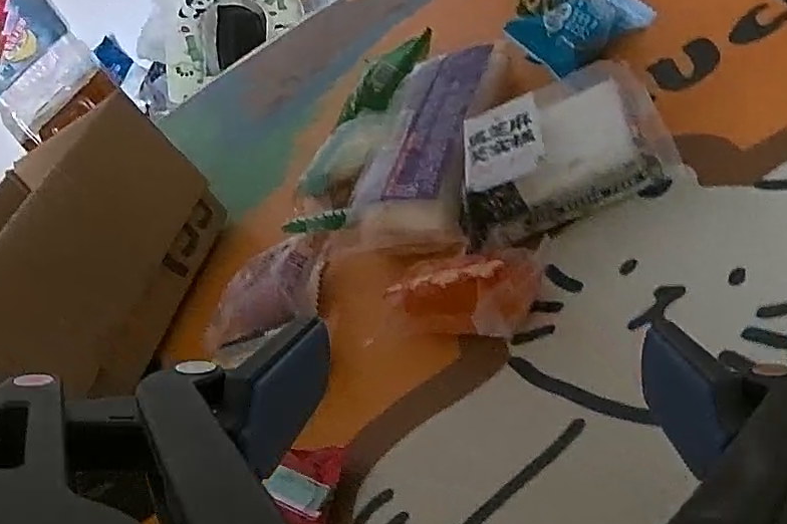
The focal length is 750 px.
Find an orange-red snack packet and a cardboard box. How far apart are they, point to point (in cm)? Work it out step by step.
Orange-red snack packet: at (473, 291), depth ≈ 22.4 cm
Cardboard box: at (71, 269), depth ≈ 30.5 cm
Offset across the image ≈ 18.6 cm
Depth offset = 30.5 − 22.4 = 8.1 cm
Straight-line distance = √(offset across the image² + depth offset²) = √(18.6² + 8.1²) = 20.3 cm
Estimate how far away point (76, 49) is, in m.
0.579
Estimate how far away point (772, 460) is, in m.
0.070
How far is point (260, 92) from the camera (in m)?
0.564
